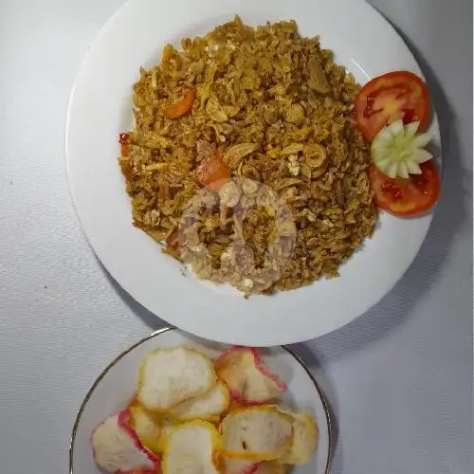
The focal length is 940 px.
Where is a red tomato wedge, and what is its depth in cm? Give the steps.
Position in the image: (391, 102)
Edge pixels: (355, 115), (428, 90)
Apparent size = √((428 - 355)² + (115 - 90)²) = 77 px
True size ≈ 5.1 cm
Depth = focal length · true size / apparent size = 940 · 5.1 / 77 = 62.3 cm
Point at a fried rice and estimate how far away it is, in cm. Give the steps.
Position in the image: (261, 155)
Edge pixels: (204, 36), (299, 286)
Apparent size = √((299 - 204)² + (286 - 36)²) = 267 px
True size ≈ 17.4 cm
Depth = focal length · true size / apparent size = 940 · 17.4 / 267 = 61.3 cm
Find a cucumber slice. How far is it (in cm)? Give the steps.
Position in the image: (400, 150)
Edge pixels: (373, 162), (429, 135)
Apparent size = √((429 - 373)² + (162 - 135)²) = 62 px
True size ≈ 4.1 cm
Depth = focal length · true size / apparent size = 940 · 4.1 / 62 = 62.2 cm
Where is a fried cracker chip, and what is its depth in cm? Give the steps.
Position in the image: (173, 377)
Edge pixels: (137, 391), (211, 364)
Apparent size = √((211 - 137)² + (391 - 364)²) = 79 px
True size ≈ 5.4 cm
Depth = focal length · true size / apparent size = 940 · 5.4 / 79 = 64.3 cm
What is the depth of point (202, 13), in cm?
62.8
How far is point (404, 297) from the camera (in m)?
0.692
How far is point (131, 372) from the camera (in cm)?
65.3
